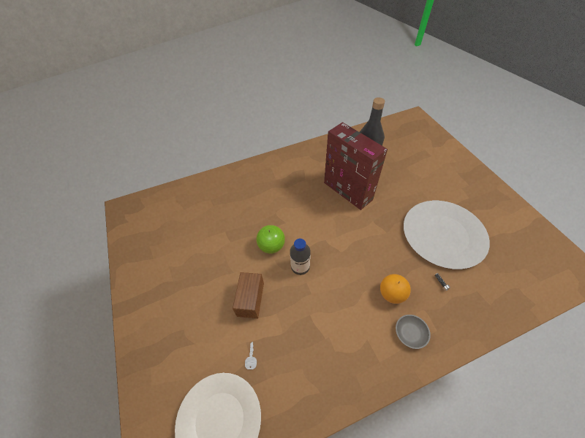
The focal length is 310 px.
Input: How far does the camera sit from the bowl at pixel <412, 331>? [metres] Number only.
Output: 0.751
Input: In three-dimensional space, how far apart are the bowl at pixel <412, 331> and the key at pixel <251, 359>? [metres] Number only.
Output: 0.398
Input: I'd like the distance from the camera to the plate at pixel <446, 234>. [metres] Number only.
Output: 0.910
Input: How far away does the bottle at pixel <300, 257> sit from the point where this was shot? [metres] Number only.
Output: 0.778
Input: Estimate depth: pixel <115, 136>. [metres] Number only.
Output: 2.361
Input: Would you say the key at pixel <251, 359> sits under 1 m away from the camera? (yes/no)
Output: yes
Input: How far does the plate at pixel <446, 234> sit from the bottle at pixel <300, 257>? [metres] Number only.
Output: 0.460
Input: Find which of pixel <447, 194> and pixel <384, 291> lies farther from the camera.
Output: pixel <447, 194>
